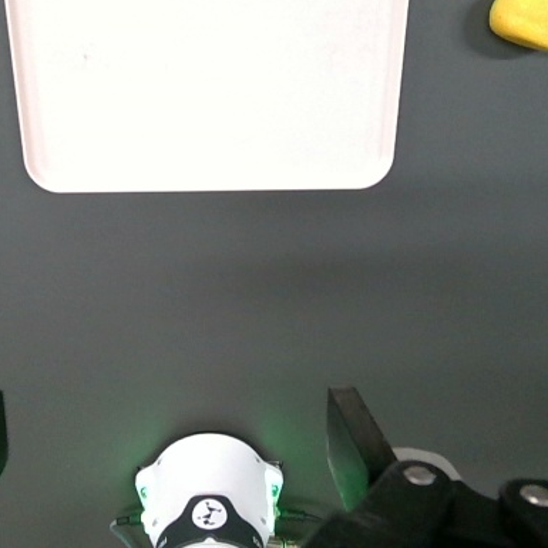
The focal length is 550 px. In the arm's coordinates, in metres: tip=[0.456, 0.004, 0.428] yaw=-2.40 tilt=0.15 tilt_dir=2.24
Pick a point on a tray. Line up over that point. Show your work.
Tray: at (44, 134)
Spot straight below the gripper: (192, 136)
Offset right in the image ~ -0.151 m
Offset up in the image ~ 0.005 m
Image right, in the arm's axes = (cos(yaw), sin(yaw)) = (cos(-2.40), sin(-2.40)) = (-0.737, -0.675)
Image up, in the arm's axes = (-sin(yaw), cos(yaw)) = (0.675, -0.737)
Move = offset right * image right + offset up * image up = -0.151 * (-0.737, -0.675) + 0.005 * (0.675, -0.737) = (0.115, 0.098) m
New position = tip + move = (0.456, 0.004) + (0.115, 0.098) = (0.571, 0.102) m
Distance to move = sqrt(0.115**2 + 0.098**2) = 0.151 m
Lined up to begin with (within 0.02 m)? 0.151 >= 0.02, so no
